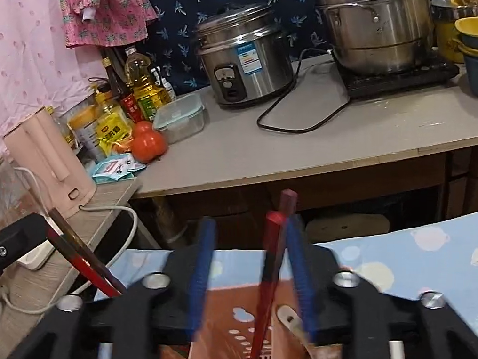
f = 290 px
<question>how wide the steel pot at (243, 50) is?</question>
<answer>Something like 9.3 in.</answer>
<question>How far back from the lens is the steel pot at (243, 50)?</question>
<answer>It's about 27.7 in away.</answer>
